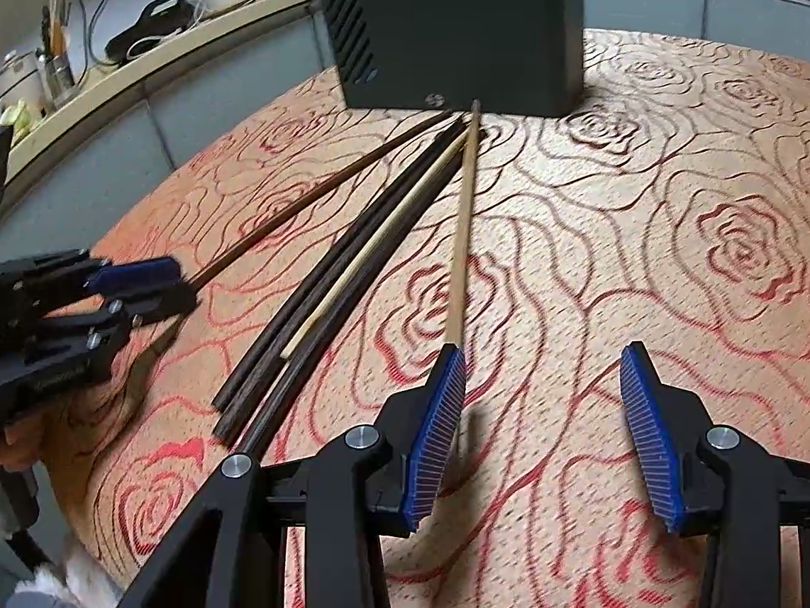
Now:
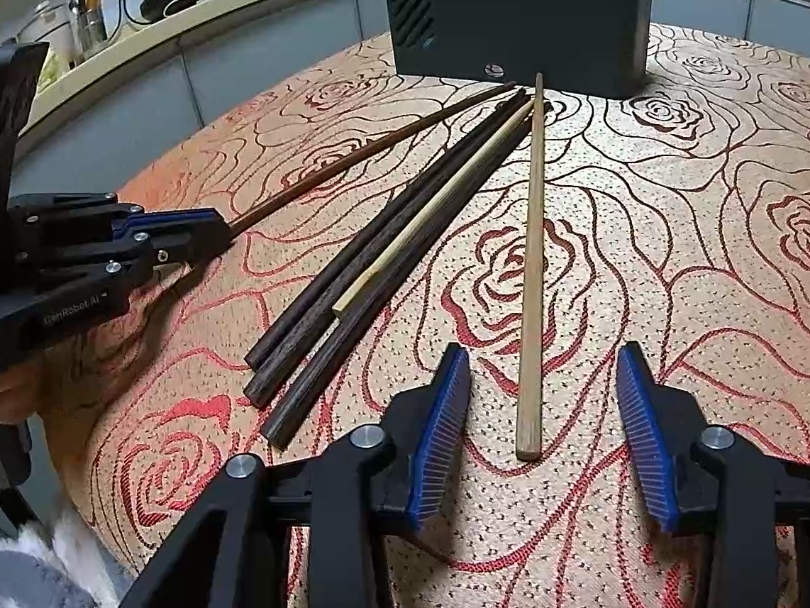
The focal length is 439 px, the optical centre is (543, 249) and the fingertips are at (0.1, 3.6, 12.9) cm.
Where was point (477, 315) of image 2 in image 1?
[405, 353]
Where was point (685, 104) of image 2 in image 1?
[622, 116]
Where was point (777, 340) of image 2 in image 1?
[695, 359]
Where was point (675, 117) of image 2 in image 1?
[610, 131]
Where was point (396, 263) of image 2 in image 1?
[336, 306]
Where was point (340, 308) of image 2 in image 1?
[288, 354]
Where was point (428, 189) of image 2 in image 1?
[367, 230]
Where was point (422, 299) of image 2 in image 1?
[358, 340]
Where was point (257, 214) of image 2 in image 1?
[217, 267]
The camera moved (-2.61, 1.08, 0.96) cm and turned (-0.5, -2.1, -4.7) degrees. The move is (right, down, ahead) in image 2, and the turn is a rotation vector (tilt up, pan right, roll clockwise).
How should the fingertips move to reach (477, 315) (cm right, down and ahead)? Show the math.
Match in image 1: (405, 353)
Lens distortion: too large to triangulate
Estimated depth ≈ 14.8 cm
Right of the camera = (x - centre x) * depth / focal length = (477 - 543) * 14.8 / 439 = -2.2 cm
Down from the camera = (y - centre y) * depth / focal length = (315 - 249) * 14.8 / 439 = 2.2 cm
Offset = (right, down, depth) - fingertips = (-2.2, 2.2, 14.8) - (0.1, 3.6, 12.9) = (-2.3, -1.4, 1.9) cm
Between the fingers? no
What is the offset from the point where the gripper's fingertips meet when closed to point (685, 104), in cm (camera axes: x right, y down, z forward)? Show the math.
Match in image 1: (622, 116)
Lens distortion: too large to triangulate
Estimated depth ≈ 29.6 cm
Right of the camera ≈ 10.4 cm
Down from the camera ≈ -10.6 cm
Offset = (right, down, depth) - fingertips = (10.4, -10.6, 29.6) - (0.1, 3.6, 12.9) = (10.3, -14.2, 16.7) cm
Between the fingers? no
